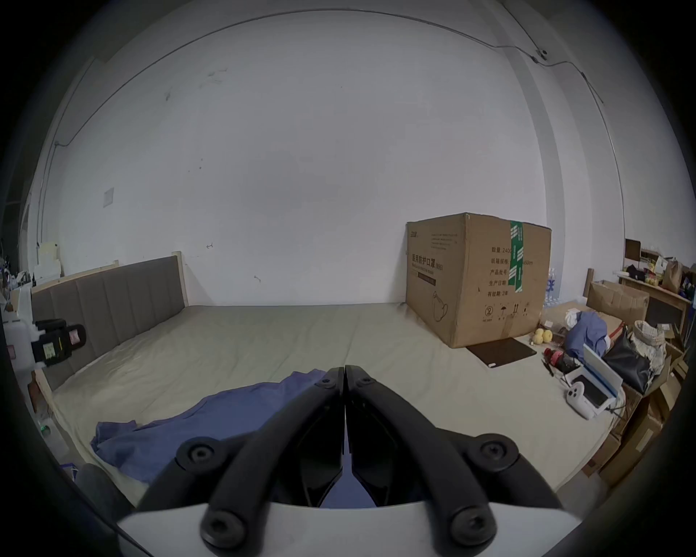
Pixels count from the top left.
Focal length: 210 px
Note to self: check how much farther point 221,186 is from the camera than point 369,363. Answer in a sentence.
I'd say 43.3 centimetres.
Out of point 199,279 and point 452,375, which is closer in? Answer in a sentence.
Point 452,375 is closer to the camera.
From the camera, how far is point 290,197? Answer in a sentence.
It's roughly 109.8 centimetres from the lens.
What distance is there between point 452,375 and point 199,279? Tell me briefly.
approx 148.6 centimetres
